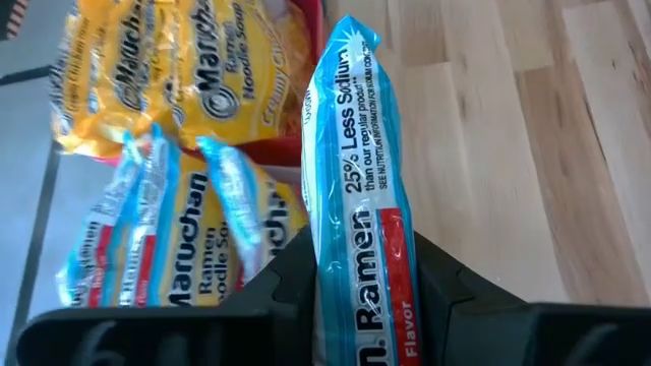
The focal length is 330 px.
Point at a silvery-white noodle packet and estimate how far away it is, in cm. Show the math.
Pixel: (362, 174)
Endpoints: (304, 197), (404, 189)
Size in pixels = √((404 − 304)² + (197 − 189)²) = 100 px
Real size ≈ 2.5 cm
Distance from the camera = focal length × real size ÷ size in pixels = 330 × 2.5 ÷ 100 = 8.2 cm
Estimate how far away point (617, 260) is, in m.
0.204
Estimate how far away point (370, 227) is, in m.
0.076
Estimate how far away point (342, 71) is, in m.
0.090
